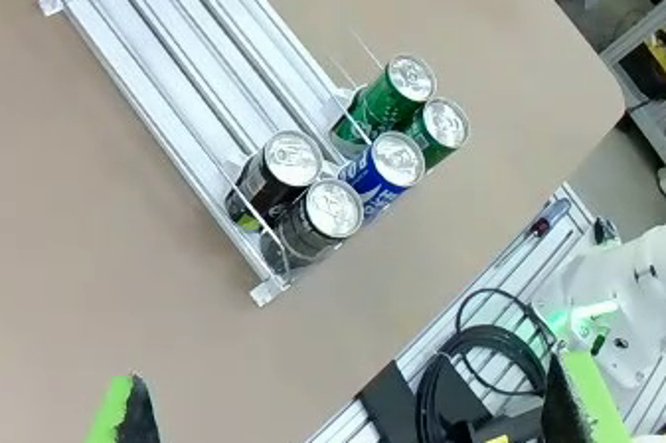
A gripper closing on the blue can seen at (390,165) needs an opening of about 0.047 m.
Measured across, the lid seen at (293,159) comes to 0.049 m.
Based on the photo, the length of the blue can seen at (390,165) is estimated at 0.066 m.
